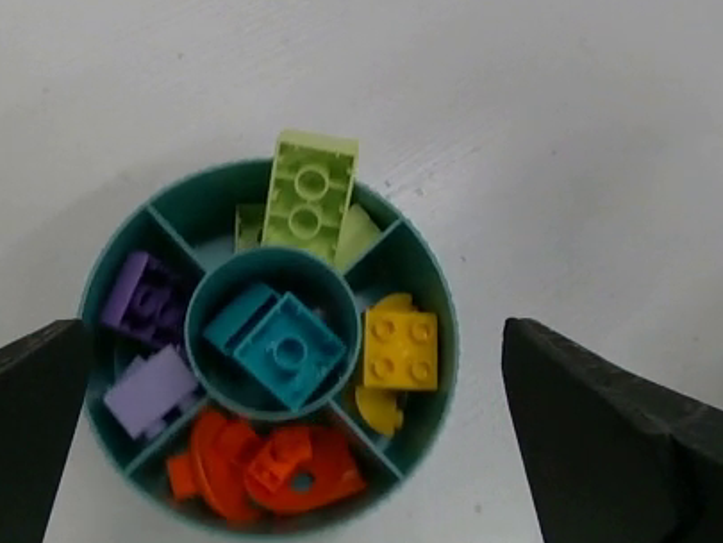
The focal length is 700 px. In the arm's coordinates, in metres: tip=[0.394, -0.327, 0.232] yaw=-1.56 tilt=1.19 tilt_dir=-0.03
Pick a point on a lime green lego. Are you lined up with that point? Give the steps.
Lime green lego: at (315, 167)
Spot straight below the gripper: (273, 393)
Gap right in the picture ≈ 0.014 m
Gap up in the picture ≈ 0.085 m
Picture right, in the arm's axes = (cos(yaw), sin(yaw)) = (cos(-1.56), sin(-1.56)) = (0.011, -1.000)
Picture up, in the arm's axes = (-sin(yaw), cos(yaw)) = (1.000, 0.011)
Move = gap right · picture right + gap up · picture up = 0.014 · (0.011, -1.000) + 0.085 · (1.000, 0.011) = (0.085, -0.013) m
Goal = tip + move = (0.394, -0.327) + (0.085, -0.013) = (0.479, -0.340) m
Distance to move = √(0.085² + (-0.013)²) = 0.086 m
Lined up (within 0.02 m)? 0.086 ≥ 0.02, so no
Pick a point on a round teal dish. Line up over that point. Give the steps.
Round teal dish: at (179, 243)
Spot straight below the gripper: (273, 393)
Gap right in the picture ≈ -0.038 m
Gap up in the picture ≈ 0.058 m
Picture right, in the arm's axes = (cos(yaw), sin(yaw)) = (cos(-1.56), sin(-1.56)) = (0.011, -1.000)
Picture up, in the arm's axes = (-sin(yaw), cos(yaw)) = (1.000, 0.011)
Move = gap right · picture right + gap up · picture up = -0.038 · (0.011, -1.000) + 0.058 · (1.000, 0.011) = (0.058, 0.039) m
Goal = tip + move = (0.394, -0.327) + (0.058, 0.039) = (0.452, -0.288) m
Distance to move = √(0.058² + 0.039²) = 0.070 m
Lined up to begin with (within 0.02 m)? 0.070 ≥ 0.02, so no
